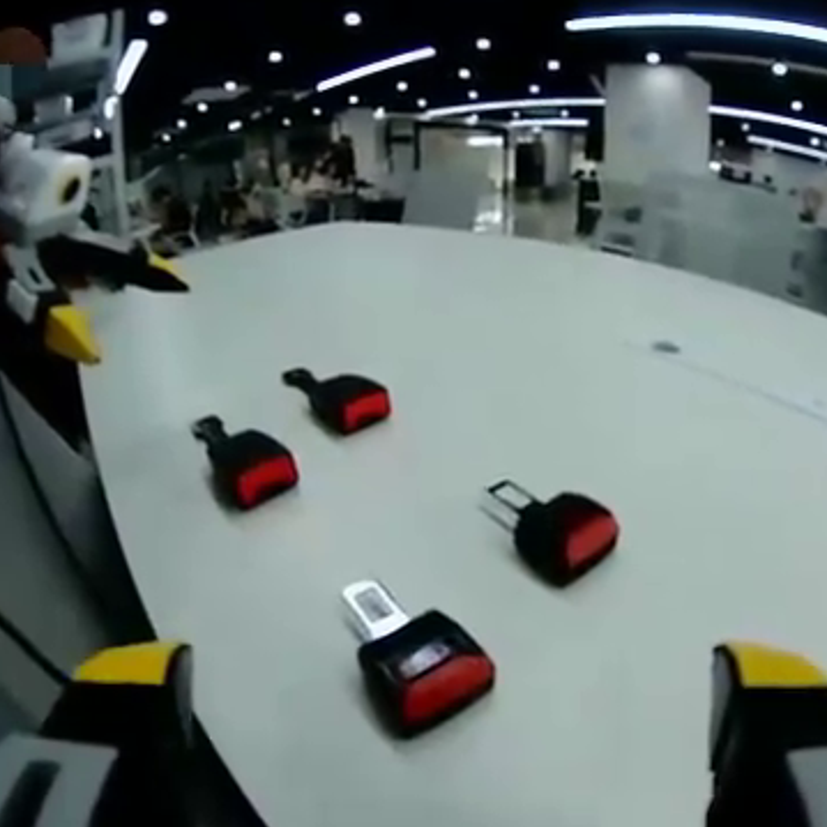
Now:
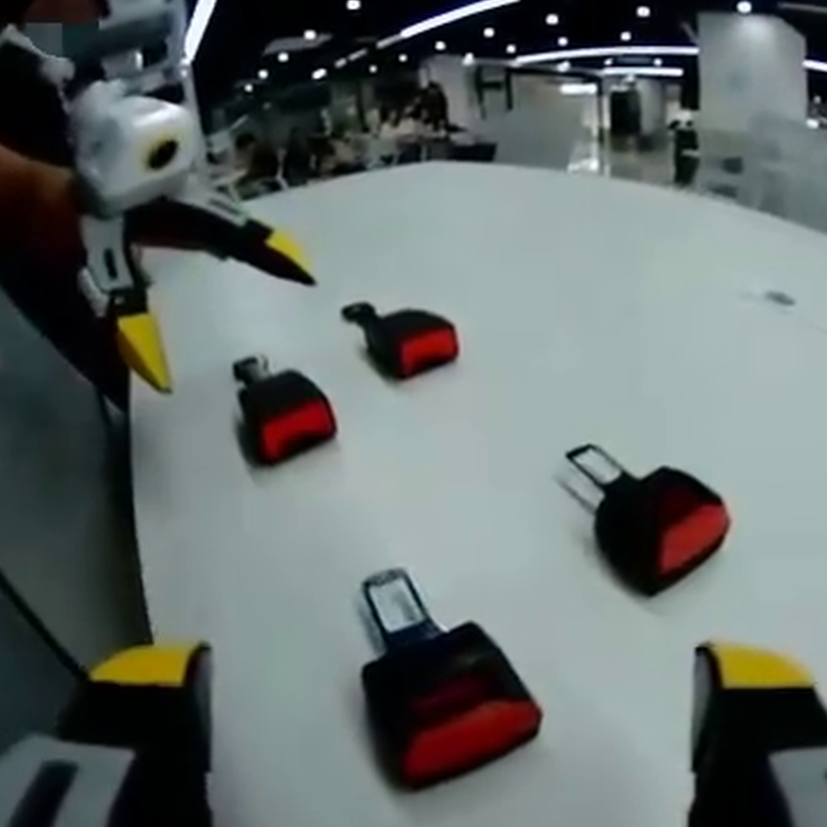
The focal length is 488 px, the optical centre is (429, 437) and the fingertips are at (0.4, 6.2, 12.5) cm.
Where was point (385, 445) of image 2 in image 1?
[337, 489]
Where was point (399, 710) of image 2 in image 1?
[391, 678]
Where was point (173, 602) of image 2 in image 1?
[168, 622]
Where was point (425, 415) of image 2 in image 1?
[366, 464]
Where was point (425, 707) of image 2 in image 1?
[411, 667]
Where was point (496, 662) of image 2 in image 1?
[458, 634]
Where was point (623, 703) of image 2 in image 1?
[551, 661]
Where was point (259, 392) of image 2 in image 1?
[226, 448]
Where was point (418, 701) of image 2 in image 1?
[405, 664]
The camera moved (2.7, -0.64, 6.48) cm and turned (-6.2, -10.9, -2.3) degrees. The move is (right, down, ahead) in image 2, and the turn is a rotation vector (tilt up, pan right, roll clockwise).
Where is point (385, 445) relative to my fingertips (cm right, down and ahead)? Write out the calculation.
In image 1: (337, 489)
Lens distortion: small
Without the rotation = (337, 489) rotated by (6.2, 10.9, 2.3) degrees = (430, 434)
Shift in x = 430 - 385 = 45 px
Pixels from centre = 430 - 429 = 1 px
Depth = (focal length · move right - pixels from centre · move ahead) / shift = (488 · 2.7 - 1 · 6.48) / 45 = (1317.6 - 6.48) / 45 = 1311.12 / 45 = 29.1 cm
Right of the camera = (x - centre x) · depth / focal length = (385 - 429) · 29.1 / 488 = -2.6 cm
Down from the camera = (y - centre y) · depth / focal length = (445 - 437) · 29.1 / 488 = 0.5 cm
Offset = (right, down, depth) - fingertips = (-2.6, 0.5, 29.1) - (0.4, 6.2, 12.5) = (-3.0, -5.7, 16.6) cm
Between the fingers? no
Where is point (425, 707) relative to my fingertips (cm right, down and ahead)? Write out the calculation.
In image 1: (411, 667)
Lens distortion: significant, but it mostly cancels in the depth
Without the rotation = (411, 667) rotated by (6.2, 10.9, 2.3) degrees = (495, 608)
Shift in y = 608 - 707 = -99 px
Pixels from centre = 608 - 437 = 171 px
Depth = (focal length · move down - pixels from centre · move ahead) / shift = (488 · (-0.64) - 171 · 6.48) / (-99) = (-312.32 - 1108.08) / (-99) = -1420.4 / (-99) = 14.3 cm
Right of the camera ≈ -0.1 cm
Down from the camera ≈ 8.9 cm
Offset = (right, down, depth) - fingertips = (-0.1, 8.9, 14.3) - (0.4, 6.2, 12.5) = (-0.5, 2.7, 1.8) cm
Between the fingers? no
